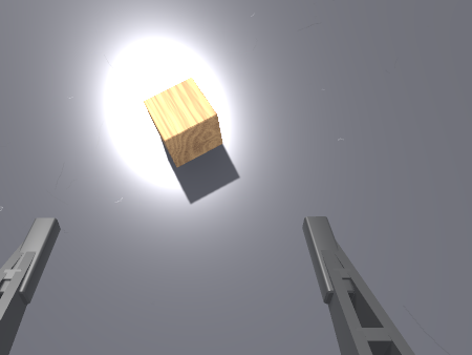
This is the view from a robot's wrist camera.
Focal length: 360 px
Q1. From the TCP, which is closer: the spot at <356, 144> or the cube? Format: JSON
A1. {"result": "cube"}

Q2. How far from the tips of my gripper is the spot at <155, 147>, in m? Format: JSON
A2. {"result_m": 0.093}

